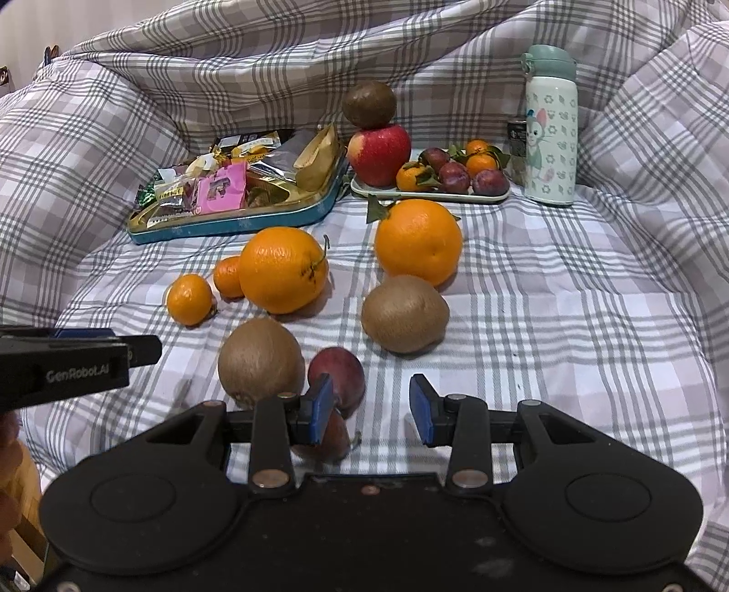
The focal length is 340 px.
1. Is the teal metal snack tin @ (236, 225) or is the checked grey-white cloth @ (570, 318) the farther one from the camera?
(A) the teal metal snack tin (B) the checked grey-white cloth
A
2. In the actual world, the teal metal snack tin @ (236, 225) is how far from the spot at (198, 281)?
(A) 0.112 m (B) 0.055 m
A
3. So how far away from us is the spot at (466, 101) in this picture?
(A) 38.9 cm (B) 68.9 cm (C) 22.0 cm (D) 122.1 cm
A
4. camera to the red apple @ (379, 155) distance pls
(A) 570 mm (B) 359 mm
B
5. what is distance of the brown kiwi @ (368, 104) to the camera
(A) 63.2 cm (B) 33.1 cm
B
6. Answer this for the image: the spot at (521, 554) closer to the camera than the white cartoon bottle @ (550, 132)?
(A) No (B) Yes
B
